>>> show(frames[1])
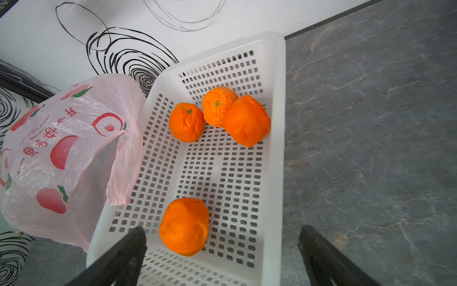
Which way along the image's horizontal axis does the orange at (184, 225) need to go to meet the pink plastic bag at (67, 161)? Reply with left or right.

left

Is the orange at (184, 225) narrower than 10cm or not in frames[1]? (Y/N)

Y

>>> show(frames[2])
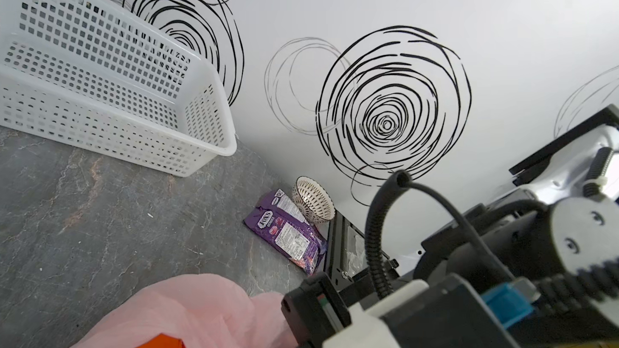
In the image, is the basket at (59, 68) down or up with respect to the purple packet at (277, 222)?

up

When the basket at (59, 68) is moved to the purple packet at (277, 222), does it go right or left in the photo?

right

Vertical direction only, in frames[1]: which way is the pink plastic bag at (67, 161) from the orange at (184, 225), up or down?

up

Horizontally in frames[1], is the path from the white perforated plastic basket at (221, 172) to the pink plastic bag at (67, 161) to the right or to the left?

left

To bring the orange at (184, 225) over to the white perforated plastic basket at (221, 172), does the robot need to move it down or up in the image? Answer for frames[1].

up

